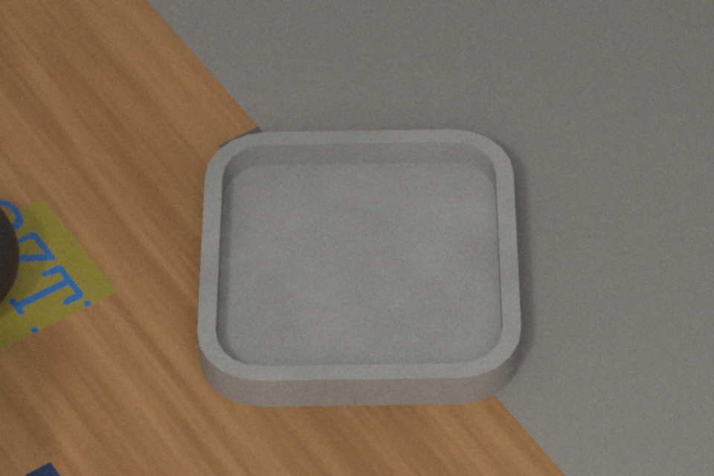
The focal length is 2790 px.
camera to the tray at <359, 269> distance pls
Measure in mm. Approximately 863 millimeters.
How far from the camera would you say point <615, 256> is (mm)? It's roughly 869 millimeters from the lens.
the camera and point <149, 60> less than 2000 millimeters apart? Answer yes or no. yes
Please report the distance between the lens and point <365, 273>. Measure in mm. It's 862 millimeters away.
Quick one: depth of point <420, 457> (mm)? The camera is 819 millimeters from point <420, 457>.
So how far is the tray at <359, 269> from point <420, 457> (mm)? They're about 72 millimeters apart.
